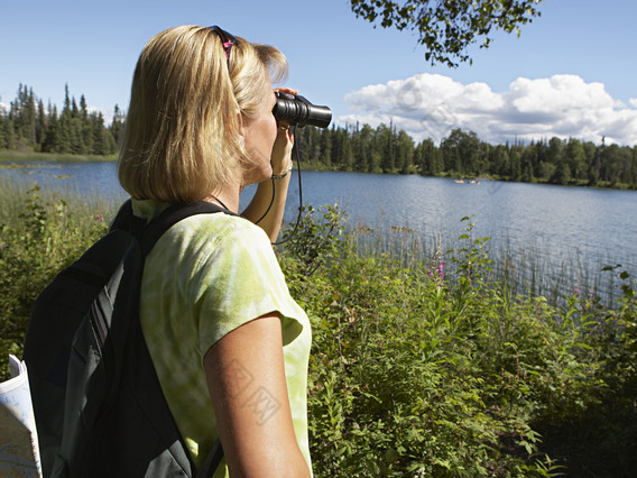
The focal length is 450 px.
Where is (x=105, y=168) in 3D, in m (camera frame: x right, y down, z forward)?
(-18.42, -6.08, 39.45)

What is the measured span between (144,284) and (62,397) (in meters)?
0.25

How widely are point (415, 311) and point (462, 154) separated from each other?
6.16 metres

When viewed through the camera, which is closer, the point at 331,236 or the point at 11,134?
the point at 331,236

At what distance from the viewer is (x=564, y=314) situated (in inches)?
190

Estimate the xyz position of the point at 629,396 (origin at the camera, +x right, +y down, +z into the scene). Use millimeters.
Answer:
(2284, 1157, 3231)

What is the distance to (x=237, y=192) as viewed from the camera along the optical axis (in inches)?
41.0

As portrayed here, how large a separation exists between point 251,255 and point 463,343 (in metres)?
3.56

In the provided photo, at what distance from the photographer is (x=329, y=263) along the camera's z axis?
17.1ft

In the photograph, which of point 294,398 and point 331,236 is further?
point 331,236

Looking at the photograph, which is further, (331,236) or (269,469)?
(331,236)

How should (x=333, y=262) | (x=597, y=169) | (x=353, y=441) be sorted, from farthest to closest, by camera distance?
(x=597, y=169) → (x=333, y=262) → (x=353, y=441)

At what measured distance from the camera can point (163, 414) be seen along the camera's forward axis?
77cm

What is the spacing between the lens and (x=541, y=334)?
13.3 ft

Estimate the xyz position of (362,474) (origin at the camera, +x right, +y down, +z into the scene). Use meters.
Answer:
(0.21, 1.10, 2.10)

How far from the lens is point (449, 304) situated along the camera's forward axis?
149 inches

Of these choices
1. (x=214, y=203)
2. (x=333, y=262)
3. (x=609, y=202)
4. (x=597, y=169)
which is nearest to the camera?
(x=214, y=203)

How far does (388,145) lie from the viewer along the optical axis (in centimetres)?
1495

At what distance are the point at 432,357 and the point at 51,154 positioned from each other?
244 ft

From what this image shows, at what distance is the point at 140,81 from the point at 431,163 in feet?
65.6

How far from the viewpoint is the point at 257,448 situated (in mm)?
684

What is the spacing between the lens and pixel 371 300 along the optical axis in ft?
11.8

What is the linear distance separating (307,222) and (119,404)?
13.2ft
